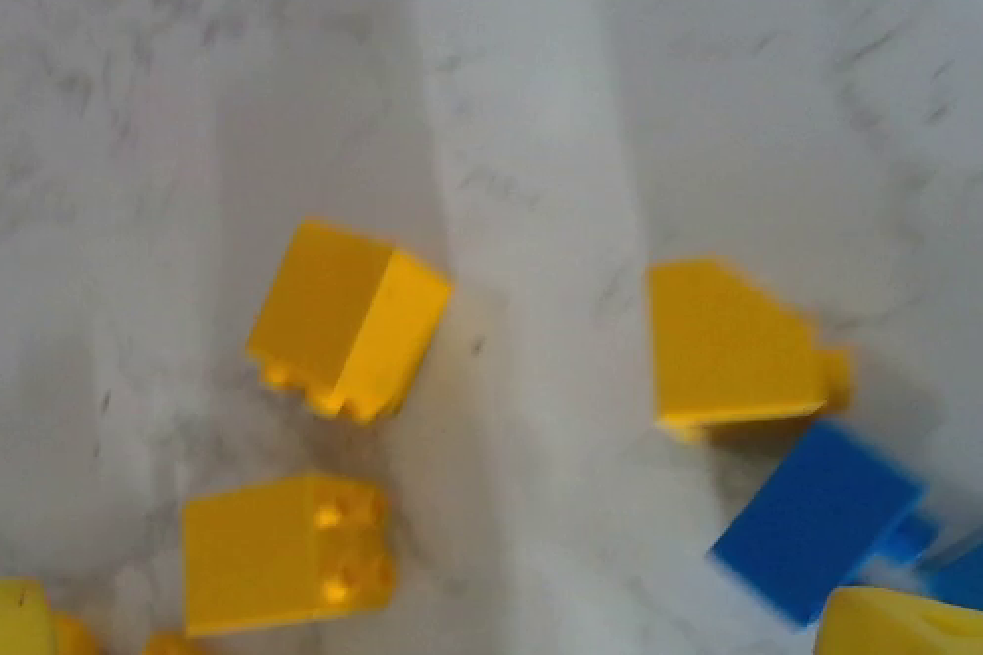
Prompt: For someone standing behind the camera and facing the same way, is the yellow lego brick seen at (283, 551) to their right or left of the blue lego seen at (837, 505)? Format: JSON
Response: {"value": "left"}

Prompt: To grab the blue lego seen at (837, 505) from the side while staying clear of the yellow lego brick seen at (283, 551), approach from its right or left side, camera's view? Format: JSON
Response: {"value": "right"}

